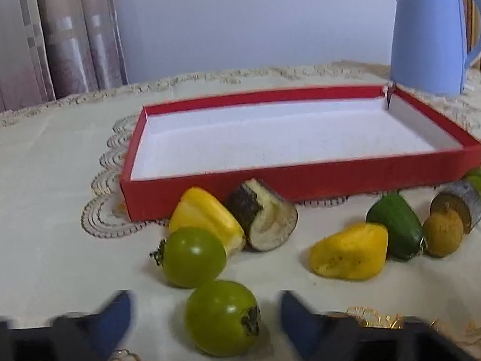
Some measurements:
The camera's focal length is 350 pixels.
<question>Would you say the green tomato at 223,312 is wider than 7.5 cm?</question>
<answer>No.</answer>
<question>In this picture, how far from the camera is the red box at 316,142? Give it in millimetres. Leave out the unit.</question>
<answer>333</answer>
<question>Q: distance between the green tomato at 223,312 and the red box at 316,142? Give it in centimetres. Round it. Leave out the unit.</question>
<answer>25</answer>
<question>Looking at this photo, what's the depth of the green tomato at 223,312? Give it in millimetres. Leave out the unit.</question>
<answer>141</answer>
